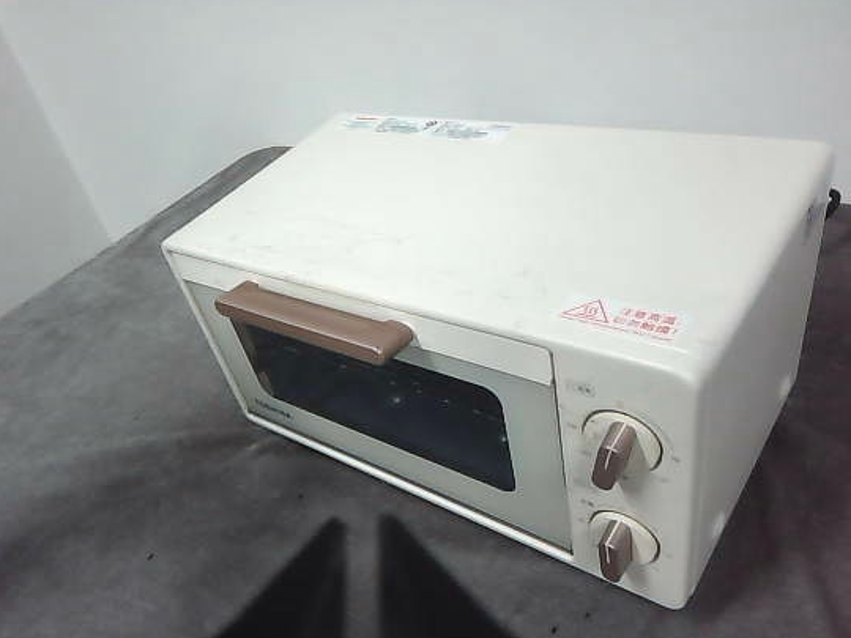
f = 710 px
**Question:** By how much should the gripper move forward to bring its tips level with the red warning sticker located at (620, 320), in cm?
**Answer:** ~20.2 cm

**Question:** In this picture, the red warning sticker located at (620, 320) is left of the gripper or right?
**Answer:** right

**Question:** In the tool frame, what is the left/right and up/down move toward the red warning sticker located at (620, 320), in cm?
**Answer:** 11.7 cm right, 2.3 cm down

